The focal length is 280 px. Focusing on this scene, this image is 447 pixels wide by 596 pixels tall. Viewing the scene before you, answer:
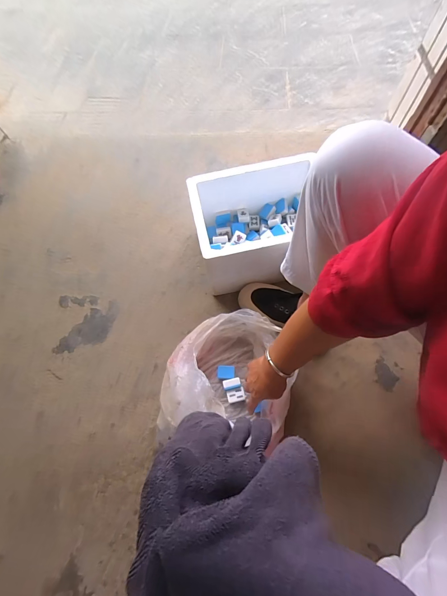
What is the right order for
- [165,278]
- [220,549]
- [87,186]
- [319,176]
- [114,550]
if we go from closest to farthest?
[220,549], [319,176], [114,550], [165,278], [87,186]

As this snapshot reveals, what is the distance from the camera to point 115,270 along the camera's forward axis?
0.790 metres

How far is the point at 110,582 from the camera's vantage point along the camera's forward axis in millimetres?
534

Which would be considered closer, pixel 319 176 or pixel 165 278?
pixel 319 176

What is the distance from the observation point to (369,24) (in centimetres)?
132.0

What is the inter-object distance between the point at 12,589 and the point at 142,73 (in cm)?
163.5

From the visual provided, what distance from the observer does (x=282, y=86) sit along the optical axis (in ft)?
3.763

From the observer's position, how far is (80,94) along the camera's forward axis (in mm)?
1209

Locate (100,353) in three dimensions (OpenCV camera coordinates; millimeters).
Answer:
(-312, 140, 709)

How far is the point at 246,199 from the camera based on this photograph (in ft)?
2.438

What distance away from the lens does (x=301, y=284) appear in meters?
0.545

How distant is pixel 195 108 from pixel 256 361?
1022 millimetres

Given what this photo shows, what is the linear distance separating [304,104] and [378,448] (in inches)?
46.00

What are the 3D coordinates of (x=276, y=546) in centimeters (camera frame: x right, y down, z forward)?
(2.2, 10.3, 11.6)

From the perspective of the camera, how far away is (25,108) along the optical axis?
1.112 m

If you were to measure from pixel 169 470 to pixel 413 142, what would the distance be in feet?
1.357

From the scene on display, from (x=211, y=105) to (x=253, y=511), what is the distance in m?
1.273

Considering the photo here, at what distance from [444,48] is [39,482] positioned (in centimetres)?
136.7

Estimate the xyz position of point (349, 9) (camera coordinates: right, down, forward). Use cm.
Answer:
(62.3, -142.4, 138.5)

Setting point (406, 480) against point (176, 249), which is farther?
point (176, 249)

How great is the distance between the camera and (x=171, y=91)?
1125mm

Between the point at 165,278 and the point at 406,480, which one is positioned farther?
the point at 165,278

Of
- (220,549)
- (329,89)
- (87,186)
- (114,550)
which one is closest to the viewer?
(220,549)
